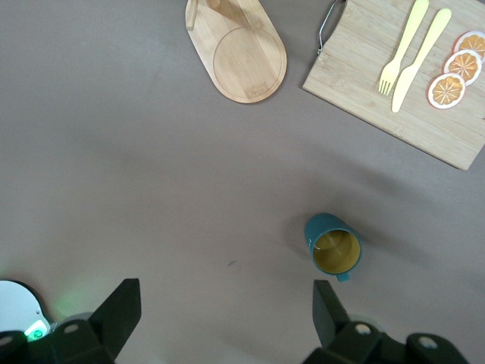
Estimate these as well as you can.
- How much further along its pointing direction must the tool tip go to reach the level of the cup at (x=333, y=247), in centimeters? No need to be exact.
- Close to 37 cm.
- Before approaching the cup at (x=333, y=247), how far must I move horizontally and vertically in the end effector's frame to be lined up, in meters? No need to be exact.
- Move 0.17 m to the right and 0.08 m down.
